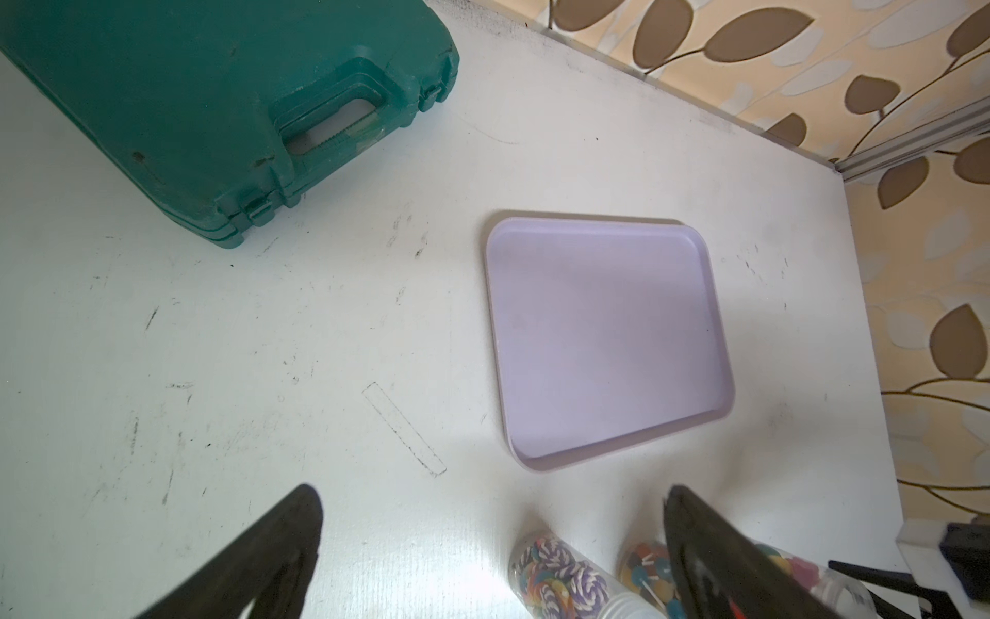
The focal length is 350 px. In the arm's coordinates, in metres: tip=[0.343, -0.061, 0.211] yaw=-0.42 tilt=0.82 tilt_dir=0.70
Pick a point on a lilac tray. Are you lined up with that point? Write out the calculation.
Lilac tray: pixel (606, 321)
Going straight down, the gripper lands at: (388, 437)
Gap right in the image ≈ 0.215 m
Gap up in the image ≈ 0.102 m
Image right, in the arm's axes = (cos(yaw), sin(yaw)) = (cos(-0.42), sin(-0.42)) = (0.913, -0.408)
Image up, in the arm's axes = (-sin(yaw), cos(yaw)) = (0.408, 0.913)
Move = gap right · image right + gap up · image up = 0.215 · (0.913, -0.408) + 0.102 · (0.408, 0.913) = (0.238, 0.005) m
Goal = tip + move = (0.343, -0.061) + (0.238, 0.005) = (0.581, -0.056) m
Distance to move = √(0.238² + 0.005²) = 0.238 m
Lined up (within 0.02 m)? 0.238 ≥ 0.02, so no
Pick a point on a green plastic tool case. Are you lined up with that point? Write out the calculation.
Green plastic tool case: pixel (191, 84)
Going straight down, the gripper lands at: (388, 437)
Gap right in the image ≈ -0.136 m
Gap up in the image ≈ 0.198 m
Image right, in the arm's axes = (cos(yaw), sin(yaw)) = (cos(-0.42), sin(-0.42)) = (0.913, -0.408)
Image up, in the arm's axes = (-sin(yaw), cos(yaw)) = (0.408, 0.913)
Move = gap right · image right + gap up · image up = -0.136 · (0.913, -0.408) + 0.198 · (0.408, 0.913) = (-0.043, 0.236) m
Goal = tip + move = (0.343, -0.061) + (-0.043, 0.236) = (0.300, 0.175) m
Distance to move = √((-0.043)² + 0.236²) = 0.240 m
Lined up (within 0.02 m)? 0.240 ≥ 0.02, so no
